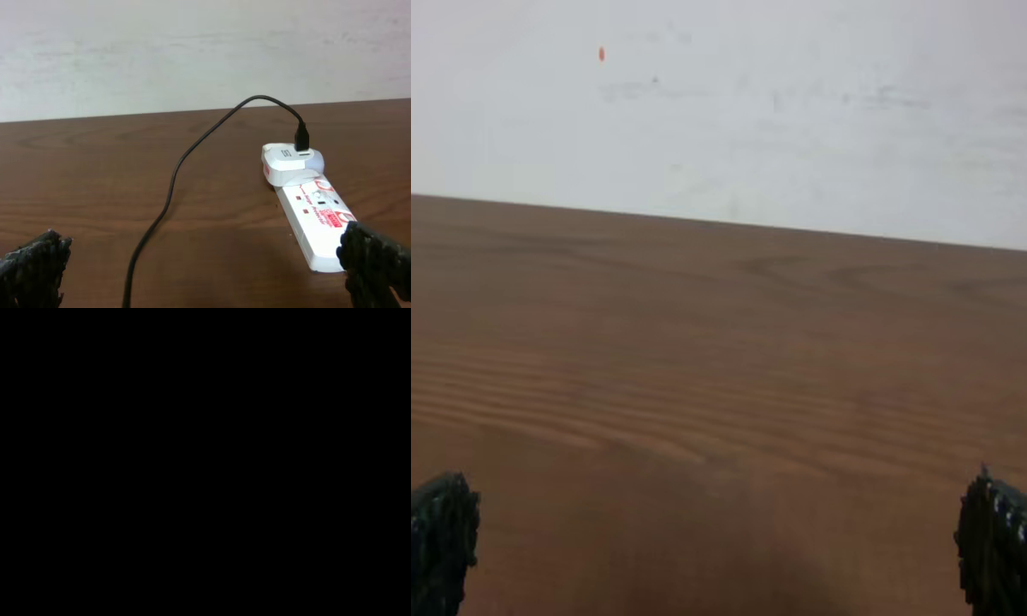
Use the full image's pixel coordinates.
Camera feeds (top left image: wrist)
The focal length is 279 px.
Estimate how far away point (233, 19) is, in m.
0.529
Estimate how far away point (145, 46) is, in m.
0.549
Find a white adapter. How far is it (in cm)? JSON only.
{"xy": [287, 158], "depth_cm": 33.5}
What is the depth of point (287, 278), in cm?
26.3
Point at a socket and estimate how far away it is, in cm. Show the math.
Location: (312, 213)
Opposite edges: (294, 235), (349, 211)
Apparent span = √((349 − 294)² + (235 − 211)²) = 60 px
Real span ≈ 6.6 cm
Distance from the camera = focal length × real span ÷ apparent span = 279 × 6.6 ÷ 60 = 30.7 cm
